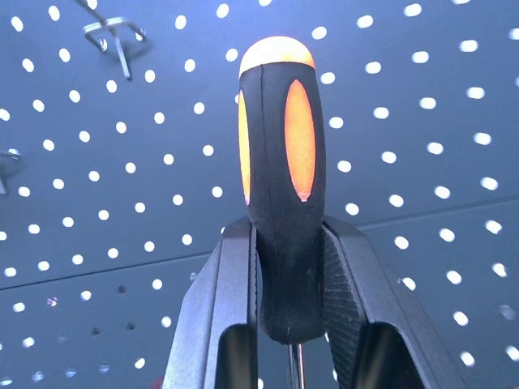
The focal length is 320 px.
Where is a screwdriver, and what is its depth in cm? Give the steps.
Position in the image: (283, 195)
Opposite edges: (249, 215), (323, 210)
Span in the image = sqrt((323 - 249)^2 + (215 - 210)^2) = 74 px
Actual span: about 2.0 cm
Depth = focal length * actual span / span in the image = 320 * 2.0 / 74 = 8.6 cm
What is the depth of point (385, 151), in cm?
17.0
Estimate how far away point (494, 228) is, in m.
0.16
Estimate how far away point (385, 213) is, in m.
0.17
